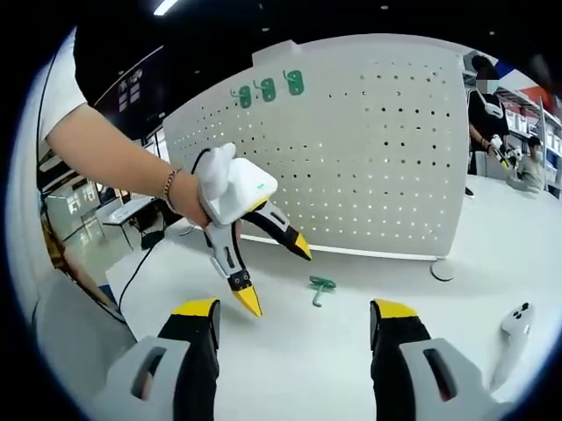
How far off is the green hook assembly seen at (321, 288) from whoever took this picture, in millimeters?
268 mm

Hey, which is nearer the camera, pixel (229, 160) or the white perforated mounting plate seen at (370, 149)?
Pixel (229, 160)

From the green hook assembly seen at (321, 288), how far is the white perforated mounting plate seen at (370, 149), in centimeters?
22.3 cm

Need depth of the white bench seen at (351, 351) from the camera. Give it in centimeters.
17.1 cm

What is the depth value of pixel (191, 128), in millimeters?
378 mm

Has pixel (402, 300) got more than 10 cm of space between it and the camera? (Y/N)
Y

